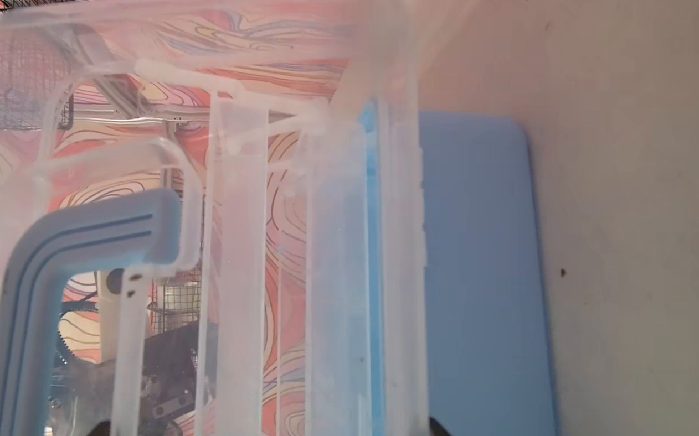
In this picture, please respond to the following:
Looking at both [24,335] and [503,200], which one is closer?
[24,335]

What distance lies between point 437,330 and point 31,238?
0.475 ft

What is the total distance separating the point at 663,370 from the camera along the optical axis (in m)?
0.14

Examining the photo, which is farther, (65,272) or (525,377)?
(525,377)

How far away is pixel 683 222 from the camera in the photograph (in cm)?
13.3

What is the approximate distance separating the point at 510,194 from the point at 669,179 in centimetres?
5.5

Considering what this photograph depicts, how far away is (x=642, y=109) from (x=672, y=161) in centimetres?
2.0

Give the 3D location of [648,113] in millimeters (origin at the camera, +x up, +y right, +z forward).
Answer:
(30, 90, 144)

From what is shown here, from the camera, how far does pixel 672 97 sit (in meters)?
0.14

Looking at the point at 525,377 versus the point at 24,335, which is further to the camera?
the point at 525,377

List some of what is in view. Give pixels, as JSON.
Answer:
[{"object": "blue handle", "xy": [94, 229]}]

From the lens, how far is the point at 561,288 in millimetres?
173

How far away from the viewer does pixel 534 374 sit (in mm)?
172

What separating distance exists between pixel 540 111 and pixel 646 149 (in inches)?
2.04

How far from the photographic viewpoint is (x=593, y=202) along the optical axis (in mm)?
161

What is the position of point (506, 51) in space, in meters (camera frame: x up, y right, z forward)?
(0.079, 0.075, 0.216)

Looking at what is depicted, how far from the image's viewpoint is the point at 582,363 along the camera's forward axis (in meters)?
0.16

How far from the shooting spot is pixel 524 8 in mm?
203
